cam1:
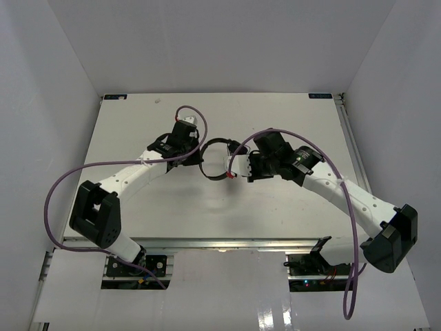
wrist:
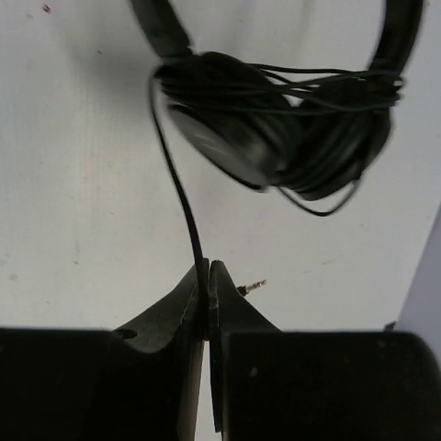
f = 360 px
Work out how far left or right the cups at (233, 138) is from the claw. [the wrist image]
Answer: right: 0.010 metres
